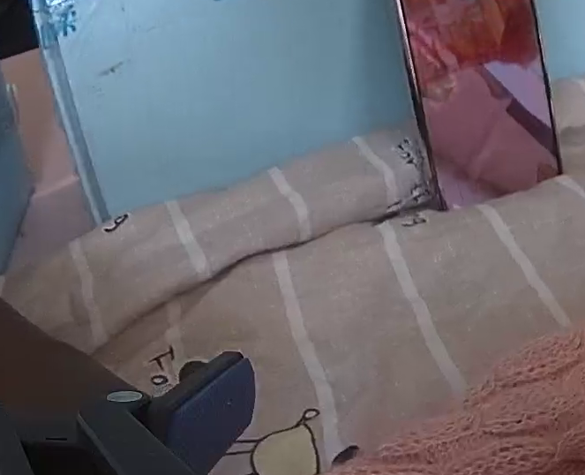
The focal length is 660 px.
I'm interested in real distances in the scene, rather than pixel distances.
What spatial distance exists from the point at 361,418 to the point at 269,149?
0.444 ft

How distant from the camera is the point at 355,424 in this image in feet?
0.672

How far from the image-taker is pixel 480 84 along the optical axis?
28.9cm

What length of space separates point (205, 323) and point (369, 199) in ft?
0.298

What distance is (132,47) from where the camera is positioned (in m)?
0.254

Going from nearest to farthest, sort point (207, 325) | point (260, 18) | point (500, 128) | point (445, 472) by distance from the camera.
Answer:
point (445, 472)
point (207, 325)
point (260, 18)
point (500, 128)

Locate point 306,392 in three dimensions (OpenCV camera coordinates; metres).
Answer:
(0.004, 0.053, 0.222)

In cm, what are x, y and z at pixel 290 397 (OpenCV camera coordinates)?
(-0.2, 5.4, 22.1)

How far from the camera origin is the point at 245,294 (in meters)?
0.254

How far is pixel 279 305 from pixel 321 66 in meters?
0.110

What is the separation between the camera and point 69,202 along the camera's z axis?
1.353 ft

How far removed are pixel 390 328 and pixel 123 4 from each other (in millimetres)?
162

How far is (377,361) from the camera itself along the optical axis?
228 mm

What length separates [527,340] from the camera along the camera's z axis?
0.220 metres

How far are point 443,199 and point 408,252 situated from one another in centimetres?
4.6

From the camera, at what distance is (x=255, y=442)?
20.3 cm

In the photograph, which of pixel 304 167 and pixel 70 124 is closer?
pixel 70 124

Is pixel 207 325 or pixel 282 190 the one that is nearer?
pixel 207 325

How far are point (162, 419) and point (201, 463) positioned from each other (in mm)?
14

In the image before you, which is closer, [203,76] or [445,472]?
[445,472]

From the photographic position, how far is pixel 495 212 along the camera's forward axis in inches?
10.84

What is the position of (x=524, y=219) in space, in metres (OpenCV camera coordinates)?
(0.099, -0.007, 0.269)

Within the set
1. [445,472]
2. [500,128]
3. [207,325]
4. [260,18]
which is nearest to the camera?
[445,472]
